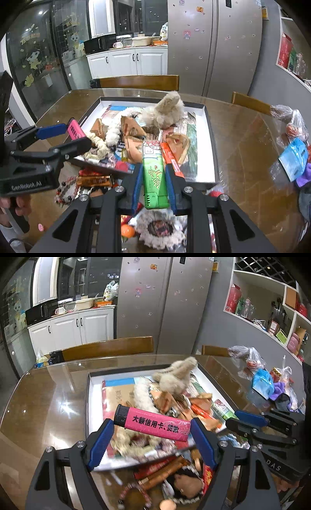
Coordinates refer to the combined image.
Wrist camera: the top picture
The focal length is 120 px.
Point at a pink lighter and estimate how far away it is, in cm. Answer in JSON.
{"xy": [74, 131], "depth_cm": 14.7}
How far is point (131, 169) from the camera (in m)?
0.199
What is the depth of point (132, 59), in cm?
140.9
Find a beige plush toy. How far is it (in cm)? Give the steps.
Position in the image: (167, 112)
Edges: (157, 103), (172, 125)
Apparent size = √((172 − 157)² + (125 − 103)²) = 27 px
Physical size ≈ 5.8 cm
Depth = focal length × physical size / apparent size = 120 × 5.8 / 27 = 25.8 cm
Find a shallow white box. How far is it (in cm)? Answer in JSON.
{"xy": [210, 144], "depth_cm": 22.4}
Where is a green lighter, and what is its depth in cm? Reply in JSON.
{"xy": [154, 175], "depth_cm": 11.7}
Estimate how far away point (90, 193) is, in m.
0.171
